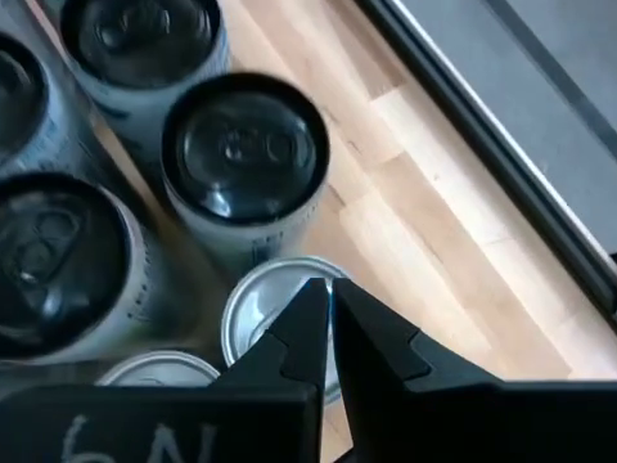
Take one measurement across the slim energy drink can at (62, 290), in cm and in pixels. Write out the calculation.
True size ≈ 5.4 cm
Endpoints: (50, 173), (70, 360)
Apparent size = √((70 − 50)² + (360 − 173)²) = 188 px
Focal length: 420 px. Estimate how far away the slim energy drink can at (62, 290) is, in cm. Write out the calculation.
Depth = focal length × true size ÷ apparent size = 420 × 5.4 ÷ 188 = 12.1 cm
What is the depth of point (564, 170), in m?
1.387
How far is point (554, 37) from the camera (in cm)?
153.4
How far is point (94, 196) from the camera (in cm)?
12.3
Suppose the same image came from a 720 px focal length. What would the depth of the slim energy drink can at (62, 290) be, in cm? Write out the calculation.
Depth = focal length × true size ÷ apparent size = 720 × 5.4 ÷ 188 = 20.7 cm
